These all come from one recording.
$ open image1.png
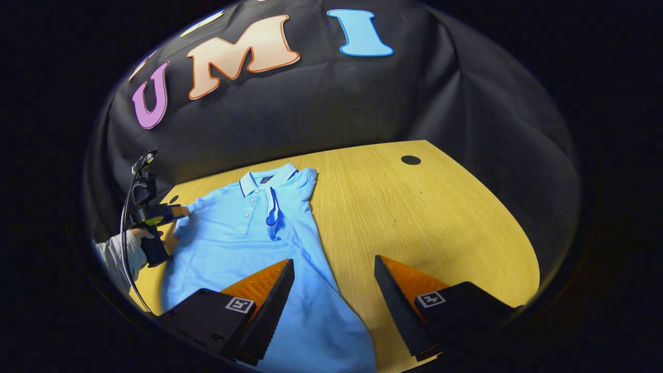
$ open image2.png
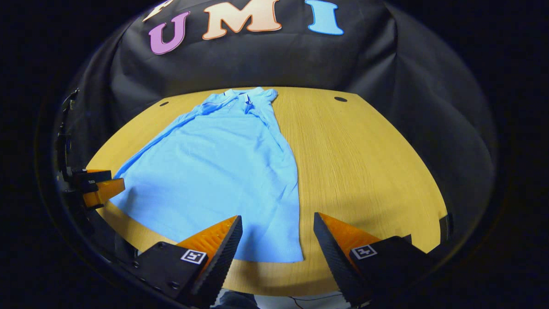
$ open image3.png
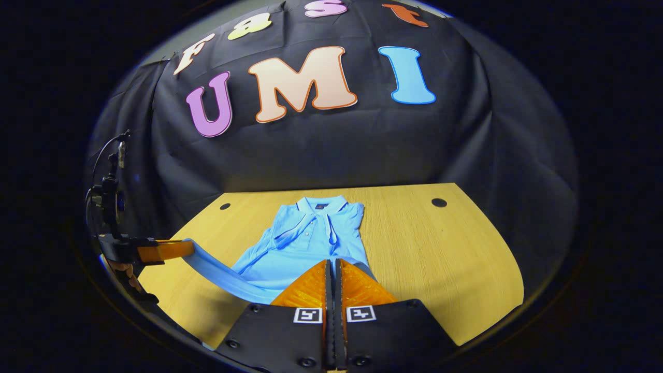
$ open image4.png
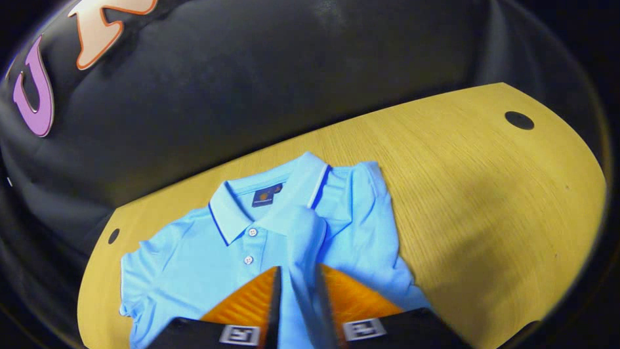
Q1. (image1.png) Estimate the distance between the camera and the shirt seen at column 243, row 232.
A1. ~26.9 cm.

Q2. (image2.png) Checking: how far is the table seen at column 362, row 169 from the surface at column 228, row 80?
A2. ~69.0 cm.

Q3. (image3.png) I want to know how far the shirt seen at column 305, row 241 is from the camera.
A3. ~39.4 cm.

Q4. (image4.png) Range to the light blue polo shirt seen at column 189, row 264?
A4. ~19.8 cm.

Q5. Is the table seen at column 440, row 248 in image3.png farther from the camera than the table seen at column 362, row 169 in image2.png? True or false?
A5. True.

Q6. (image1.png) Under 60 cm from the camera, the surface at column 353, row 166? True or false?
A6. True.

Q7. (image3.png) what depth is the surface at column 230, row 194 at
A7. ~69.6 cm.

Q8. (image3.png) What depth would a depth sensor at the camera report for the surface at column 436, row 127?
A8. ~47.6 cm.

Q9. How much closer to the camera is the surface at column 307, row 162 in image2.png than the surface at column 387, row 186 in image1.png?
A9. 7.8 cm.

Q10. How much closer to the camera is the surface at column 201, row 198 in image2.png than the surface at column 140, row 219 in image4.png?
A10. 10.9 cm.

